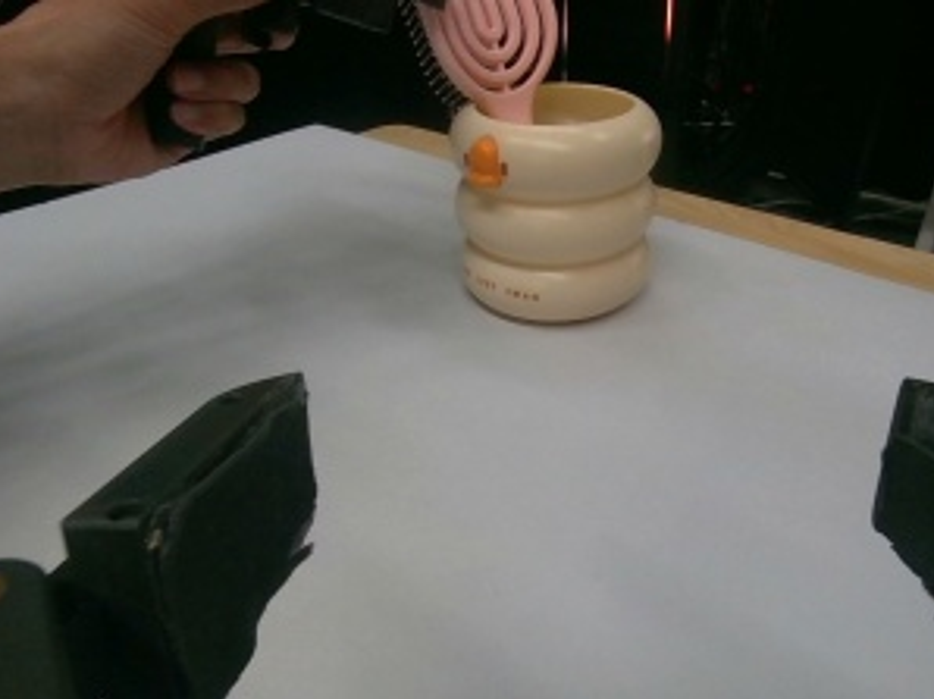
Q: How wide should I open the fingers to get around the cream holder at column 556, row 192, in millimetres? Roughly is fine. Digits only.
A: 95
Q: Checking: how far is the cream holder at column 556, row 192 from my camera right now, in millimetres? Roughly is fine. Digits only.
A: 302
